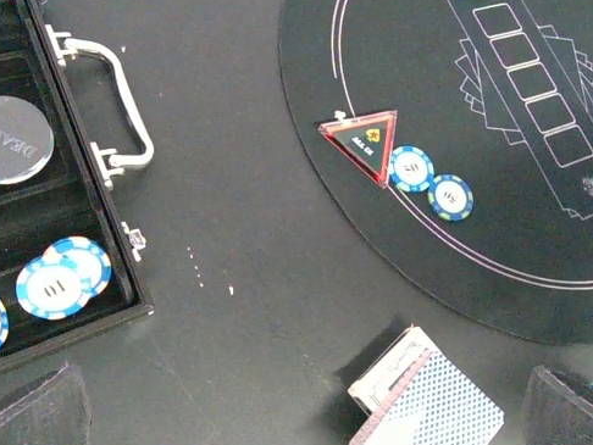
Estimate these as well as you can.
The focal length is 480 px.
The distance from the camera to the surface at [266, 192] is 14.1 inches.
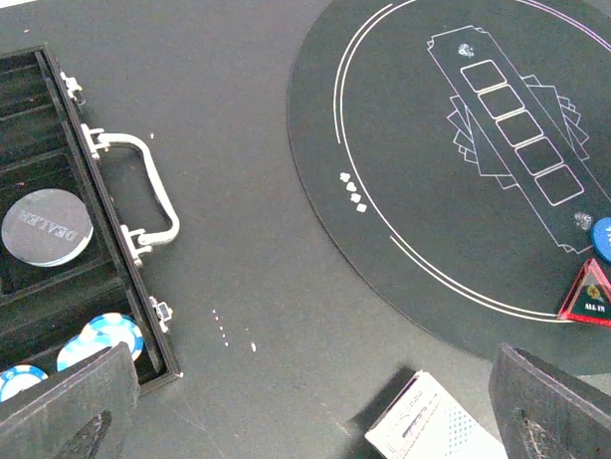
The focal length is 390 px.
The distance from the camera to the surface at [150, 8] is 15.5 inches.
